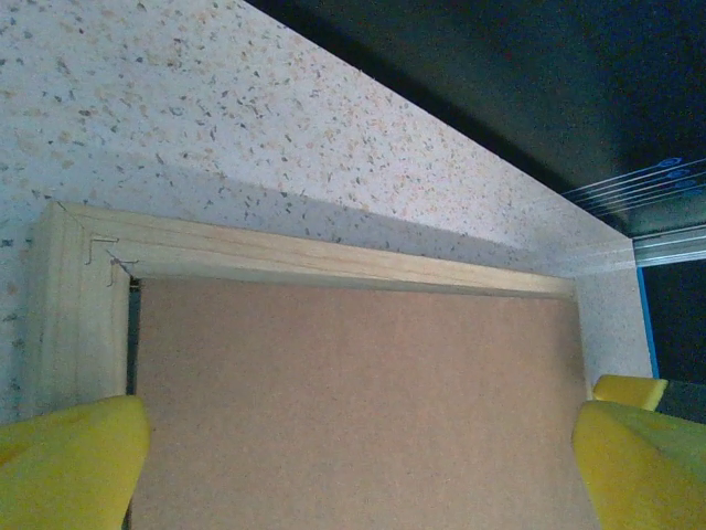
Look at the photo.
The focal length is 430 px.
does the surface at (x=45, y=85) exceed 5 centimetres in distance from the camera
Return a boolean. true
Checking: how far is the surface at (x=519, y=203) from my camera right now? Spell it out. thirty-four centimetres
The surface at (x=248, y=348) closer than 20 centimetres to the lens? Return a boolean. true
For this image, determine the depth of the surface at (x=381, y=246). Spell it out. twenty-two centimetres
In this picture, how far from the camera is the surface at (x=349, y=421)? Spell it out. sixteen centimetres
As seen in the photo, which lies farther from the camera: the surface at (x=592, y=234) or the surface at (x=498, y=31)? the surface at (x=592, y=234)
Determine the distance from the surface at (x=45, y=85) to the surface at (x=519, y=203). Spell it out. thirty-one centimetres
Distance from the surface at (x=592, y=234) to the surface at (x=349, y=421)? Spell it out. forty-one centimetres
